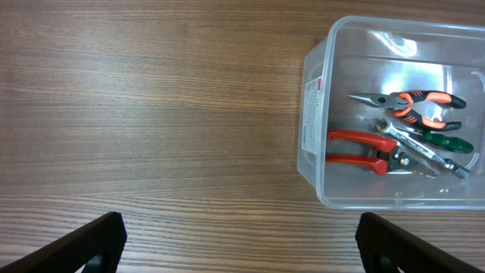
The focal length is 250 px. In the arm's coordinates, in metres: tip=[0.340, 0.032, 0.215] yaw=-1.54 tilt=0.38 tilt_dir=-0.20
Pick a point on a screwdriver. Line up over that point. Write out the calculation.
Screwdriver: at (452, 143)
Where the gripper would land: (226, 146)
Error right in the image ≈ 0.316 m
Error up in the image ≈ 0.005 m
Image right, in the arm's axes = (cos(yaw), sin(yaw)) = (cos(-1.54), sin(-1.54)) = (0.031, -1.000)
Image up, in the arm's axes = (-sin(yaw), cos(yaw)) = (1.000, 0.031)
Move = error right · image right + error up · image up = 0.316 · (0.031, -1.000) + 0.005 · (1.000, 0.031) = (0.015, -0.316) m
New position = tip + move = (0.340, 0.032) + (0.015, -0.316) = (0.355, -0.284) m
Length of the move = √(0.015² + (-0.316)²) = 0.316 m
Lined up already (within 0.02 m)? 0.316 ≥ 0.02, so no
